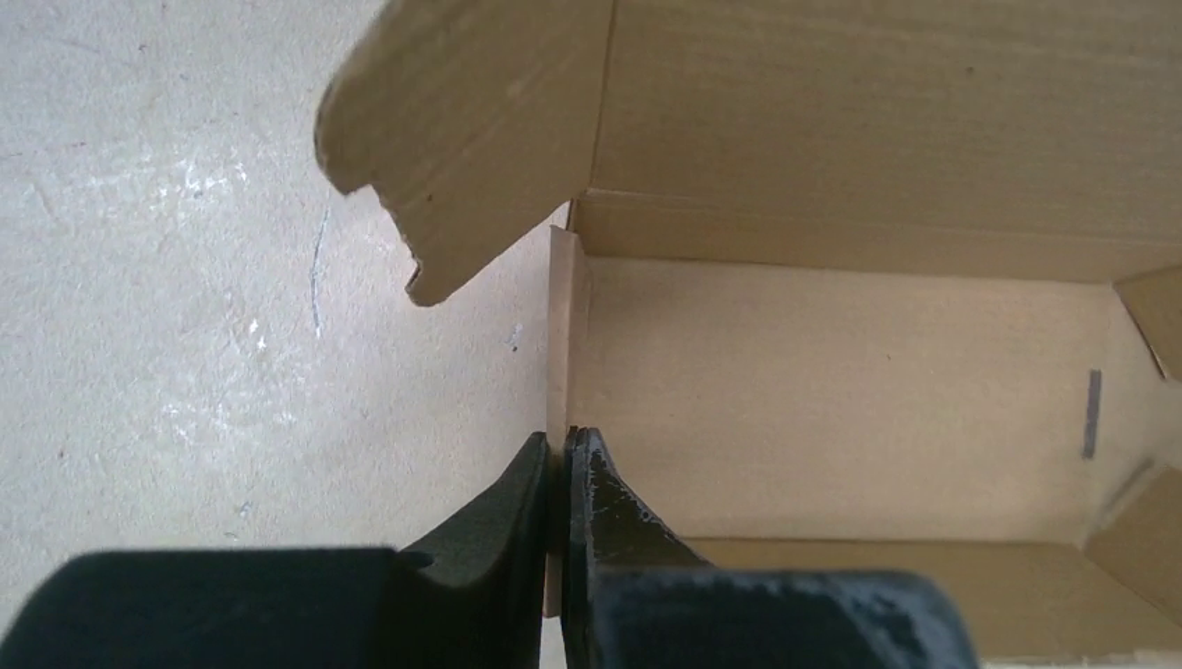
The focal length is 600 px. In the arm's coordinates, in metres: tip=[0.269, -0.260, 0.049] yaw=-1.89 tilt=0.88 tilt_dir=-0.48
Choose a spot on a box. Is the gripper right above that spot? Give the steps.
Box: pixel (867, 247)
Where the gripper would land: (551, 421)
Offset right in the picture: about 0.080 m
Offset up in the picture: about 0.050 m
Picture right, in the arm's axes = (cos(yaw), sin(yaw)) = (cos(-1.89), sin(-1.89)) = (-0.314, -0.949)
Picture up, in the arm's axes = (-sin(yaw), cos(yaw)) = (0.949, -0.314)
Move = offset right * picture right + offset up * picture up = 0.080 * (-0.314, -0.949) + 0.050 * (0.949, -0.314) = (0.022, -0.092) m
Target = tip + move = (0.269, -0.260) + (0.022, -0.092) = (0.291, -0.352) m
Length of the move = sqrt(0.022^2 + (-0.092)^2) = 0.095 m
Lined up (within 0.02 m)? 0.095 >= 0.02, so no
